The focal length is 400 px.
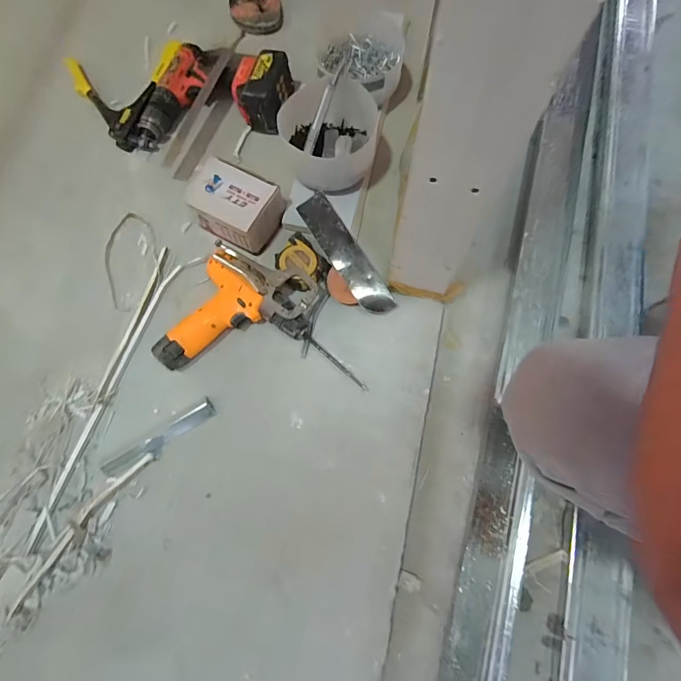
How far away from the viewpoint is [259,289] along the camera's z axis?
23.05 inches

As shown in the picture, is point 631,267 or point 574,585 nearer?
point 574,585

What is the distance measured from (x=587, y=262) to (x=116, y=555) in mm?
836

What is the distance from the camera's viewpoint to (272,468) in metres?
0.565

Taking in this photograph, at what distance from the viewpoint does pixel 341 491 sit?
1.809ft

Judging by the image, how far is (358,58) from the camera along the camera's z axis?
0.694m

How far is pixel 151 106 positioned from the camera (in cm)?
69.7

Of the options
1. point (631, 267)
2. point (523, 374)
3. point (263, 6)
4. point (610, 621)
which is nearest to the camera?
point (523, 374)

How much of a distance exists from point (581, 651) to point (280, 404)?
1.628ft

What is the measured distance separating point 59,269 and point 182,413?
0.301m

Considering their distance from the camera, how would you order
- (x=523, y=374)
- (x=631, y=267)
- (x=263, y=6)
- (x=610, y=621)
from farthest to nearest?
(x=263, y=6), (x=631, y=267), (x=610, y=621), (x=523, y=374)

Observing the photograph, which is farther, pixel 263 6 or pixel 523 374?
pixel 263 6

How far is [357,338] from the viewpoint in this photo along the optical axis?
624mm

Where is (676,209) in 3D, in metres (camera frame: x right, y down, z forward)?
(0.595, -0.232, 0.704)

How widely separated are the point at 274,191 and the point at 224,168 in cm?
9.3

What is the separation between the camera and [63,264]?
62.7cm

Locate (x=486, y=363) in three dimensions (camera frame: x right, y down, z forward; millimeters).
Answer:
(232, 36, 632)

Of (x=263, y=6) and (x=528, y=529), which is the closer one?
(x=528, y=529)

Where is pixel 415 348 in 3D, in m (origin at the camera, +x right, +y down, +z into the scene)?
(0.119, 0.012, 0.634)

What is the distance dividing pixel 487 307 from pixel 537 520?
32.7 centimetres

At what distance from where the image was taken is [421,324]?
2.121 ft

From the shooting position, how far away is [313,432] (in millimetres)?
585

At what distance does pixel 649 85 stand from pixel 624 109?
0.073 metres
